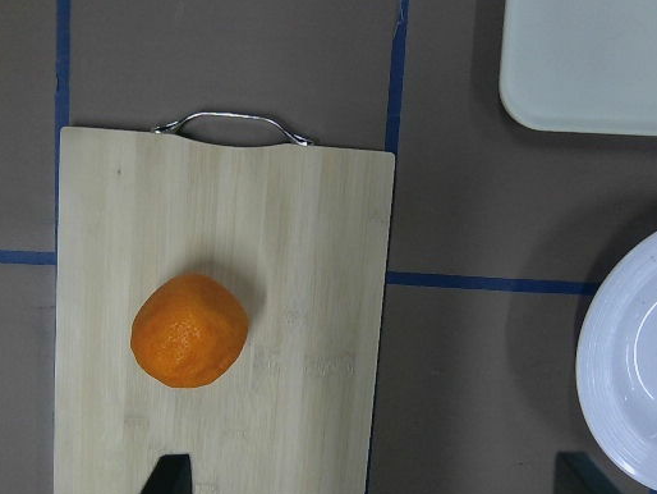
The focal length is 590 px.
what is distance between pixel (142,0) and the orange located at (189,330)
About 24.0 cm.
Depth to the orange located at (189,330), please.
About 37.9 cm.
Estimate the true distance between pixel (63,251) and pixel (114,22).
About 17.1 cm.
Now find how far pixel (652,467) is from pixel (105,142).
About 47.8 cm.
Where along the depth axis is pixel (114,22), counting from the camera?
About 42.8 cm.
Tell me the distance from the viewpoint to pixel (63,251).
About 44.0 cm.
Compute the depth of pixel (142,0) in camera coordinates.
About 42.7 cm.
